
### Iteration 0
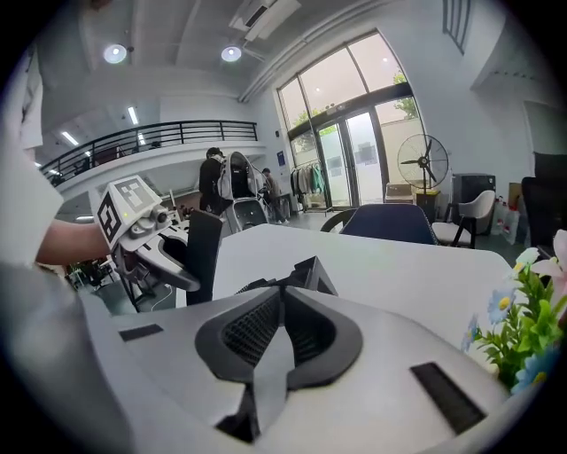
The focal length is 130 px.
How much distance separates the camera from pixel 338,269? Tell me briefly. Close to 1.0 ft.
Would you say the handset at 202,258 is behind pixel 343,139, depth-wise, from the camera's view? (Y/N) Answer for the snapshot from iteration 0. N
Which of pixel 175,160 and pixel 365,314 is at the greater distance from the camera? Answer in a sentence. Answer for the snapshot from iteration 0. Pixel 175,160 is more distant.

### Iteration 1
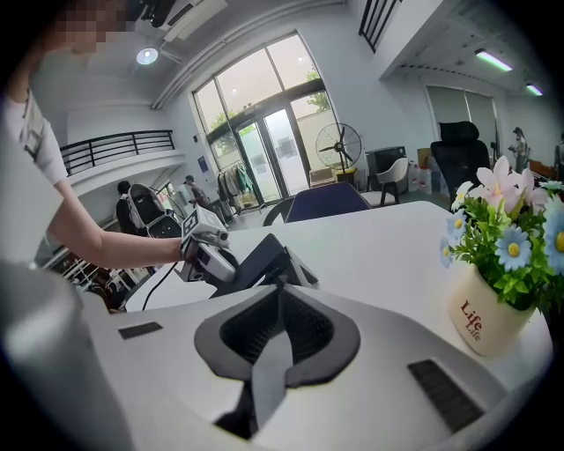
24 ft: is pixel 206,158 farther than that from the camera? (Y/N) N
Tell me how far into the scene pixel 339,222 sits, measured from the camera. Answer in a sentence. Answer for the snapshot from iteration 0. The depth is 3.7 ft.
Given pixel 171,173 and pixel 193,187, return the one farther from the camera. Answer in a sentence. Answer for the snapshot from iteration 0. The more distant is pixel 193,187.
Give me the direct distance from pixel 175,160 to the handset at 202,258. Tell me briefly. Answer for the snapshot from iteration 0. Just about 13.2 ft.
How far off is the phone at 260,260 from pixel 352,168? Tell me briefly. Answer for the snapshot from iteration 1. About 9.5 ft, straight-line.
